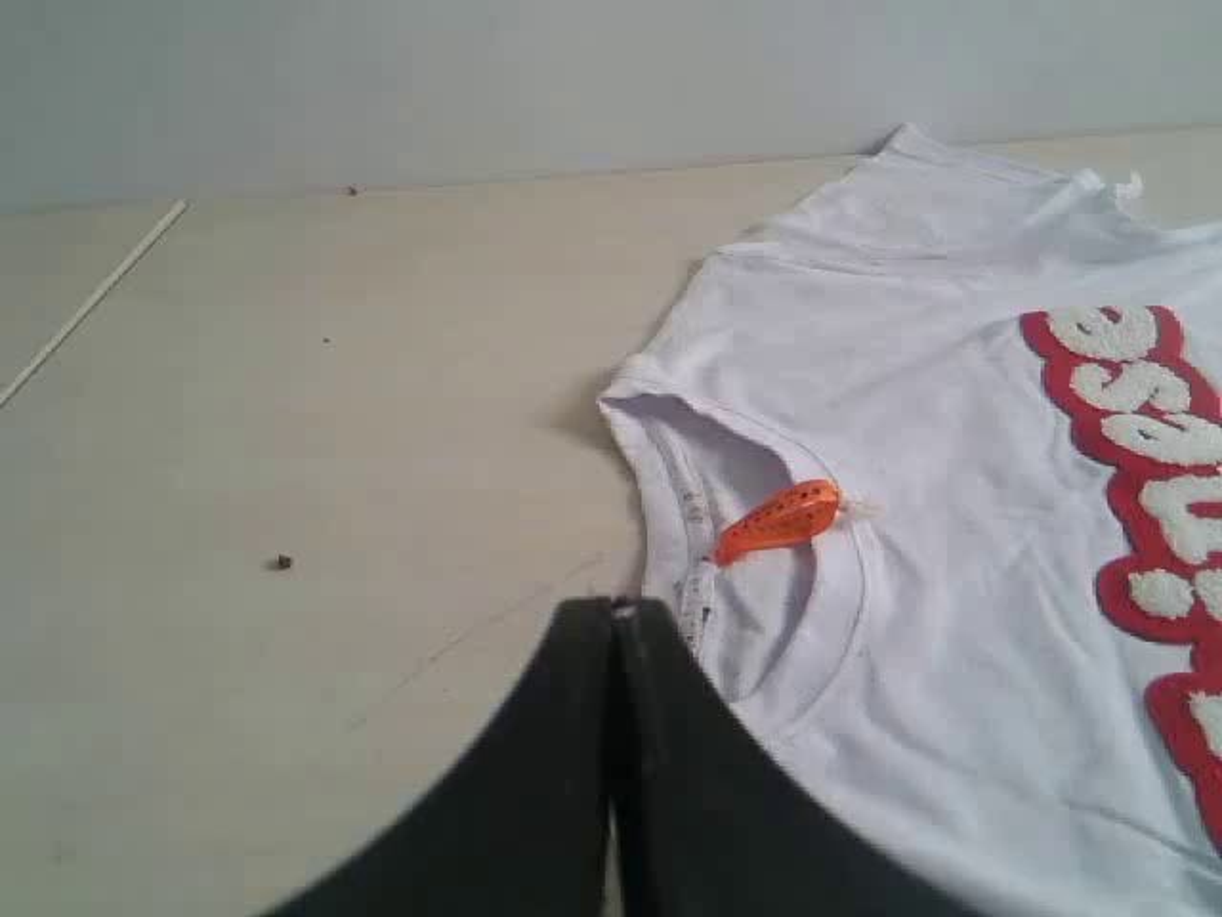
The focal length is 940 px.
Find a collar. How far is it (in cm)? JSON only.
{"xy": [678, 497], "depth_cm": 38.5}
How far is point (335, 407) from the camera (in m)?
0.462
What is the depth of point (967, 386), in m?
0.428
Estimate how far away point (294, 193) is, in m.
0.690
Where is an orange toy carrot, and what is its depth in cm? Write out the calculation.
Location: (779, 518)
Endpoints: (713, 552), (842, 495)
Size in pixels = √((842 - 713)² + (552 - 495)²) = 141 px
Actual size ≈ 5.2 cm
Distance = focal length · actual size / size in pixels = 940 · 5.2 / 141 = 34.7 cm
